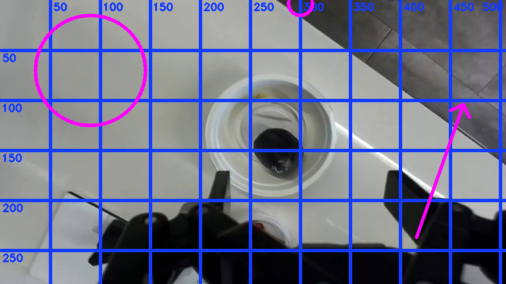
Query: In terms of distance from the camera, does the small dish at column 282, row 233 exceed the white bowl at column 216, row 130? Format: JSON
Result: {"result": true}
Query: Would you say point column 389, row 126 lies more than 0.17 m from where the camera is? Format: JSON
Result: {"result": true}
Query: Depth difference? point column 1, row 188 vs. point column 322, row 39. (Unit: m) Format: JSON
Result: {"result_m": 0.101}
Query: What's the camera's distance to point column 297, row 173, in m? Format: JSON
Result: {"result_m": 0.372}
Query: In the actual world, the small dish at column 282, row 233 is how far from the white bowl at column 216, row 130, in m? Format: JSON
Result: {"result_m": 0.187}
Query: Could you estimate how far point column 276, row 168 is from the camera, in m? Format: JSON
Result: {"result_m": 0.340}
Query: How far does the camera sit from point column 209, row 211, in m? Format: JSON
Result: {"result_m": 0.115}
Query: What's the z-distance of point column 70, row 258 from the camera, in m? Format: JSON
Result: {"result_m": 0.479}
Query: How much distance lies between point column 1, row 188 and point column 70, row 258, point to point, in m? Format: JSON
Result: {"result_m": 0.152}
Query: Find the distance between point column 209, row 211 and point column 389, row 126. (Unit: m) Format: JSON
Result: {"result_m": 0.331}
